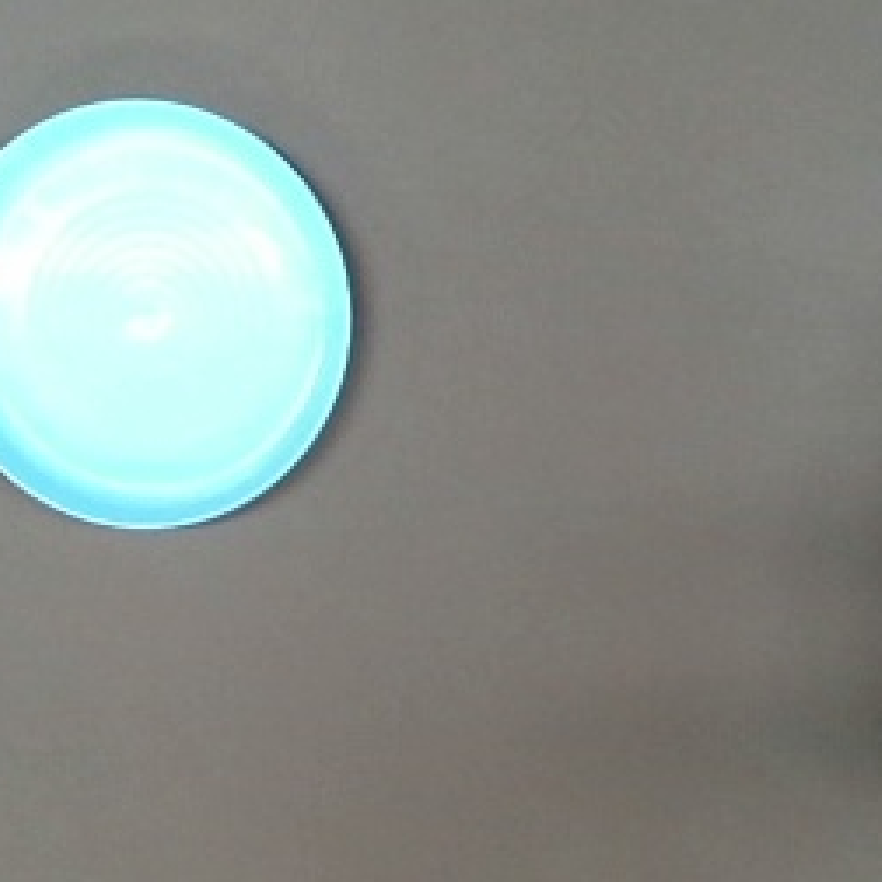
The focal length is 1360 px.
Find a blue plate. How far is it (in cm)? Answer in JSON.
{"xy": [141, 274], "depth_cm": 59.6}
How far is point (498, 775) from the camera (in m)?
0.637
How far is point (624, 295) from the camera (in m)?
0.601
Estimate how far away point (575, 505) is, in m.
0.616
